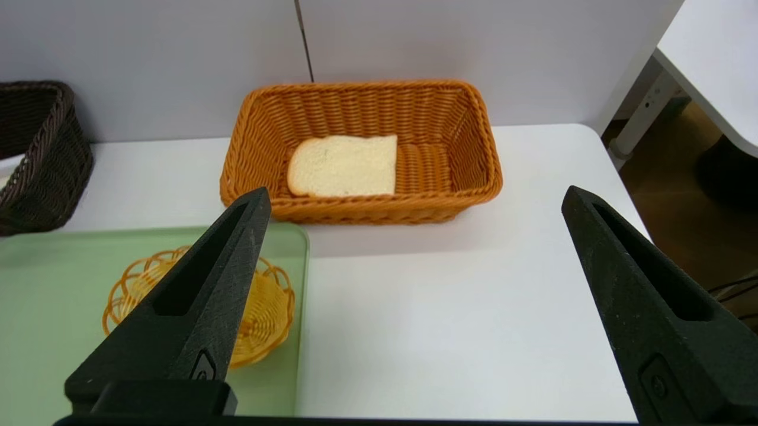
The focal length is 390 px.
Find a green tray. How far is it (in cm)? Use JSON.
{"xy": [61, 268], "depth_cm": 44.5}
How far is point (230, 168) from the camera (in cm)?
41.2
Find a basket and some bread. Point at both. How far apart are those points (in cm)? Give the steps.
Basket: pixel (427, 111), depth ~ 50.6 cm
Bread: pixel (340, 164), depth ~ 47.8 cm
Offset in the image plane ~ 13.4 cm
Depth offset = 50.6 - 47.8 = 2.8 cm
Distance = sqrt(offset in the image plane**2 + depth offset**2) = sqrt(13.4**2 + 2.8**2) = 13.7 cm
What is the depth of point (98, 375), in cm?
6.1
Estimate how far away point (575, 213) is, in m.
0.11
